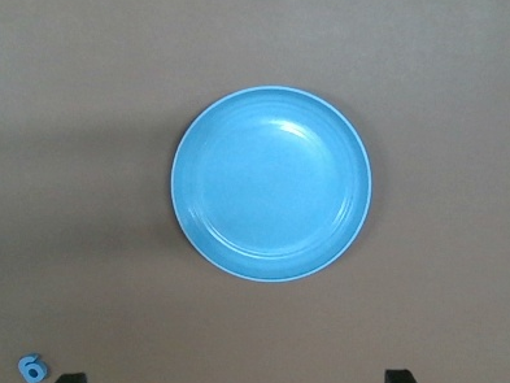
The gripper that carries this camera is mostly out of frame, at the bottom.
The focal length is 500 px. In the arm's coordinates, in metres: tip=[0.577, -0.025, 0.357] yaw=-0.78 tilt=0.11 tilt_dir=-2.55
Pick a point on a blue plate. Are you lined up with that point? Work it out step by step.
Blue plate: at (273, 181)
Spot straight below the gripper: (264, 178)
Offset right in the image ≈ 0.008 m
Offset up in the image ≈ -0.004 m
Image right, in the arm's axes = (cos(yaw), sin(yaw)) = (cos(-0.78), sin(-0.78)) = (0.711, -0.703)
Image up, in the arm's axes = (-sin(yaw), cos(yaw)) = (0.703, 0.711)
Move = offset right × image right + offset up × image up = 0.008 × (0.711, -0.703) + (-0.004) × (0.703, 0.711) = (0.003, -0.008) m
Goal = tip + move = (0.577, -0.025) + (0.003, -0.008) = (0.580, -0.033) m
Distance to move = √(0.003² + (-0.008)²) = 0.009 m
Lined up (within 0.02 m)? 0.009 < 0.02, so yes
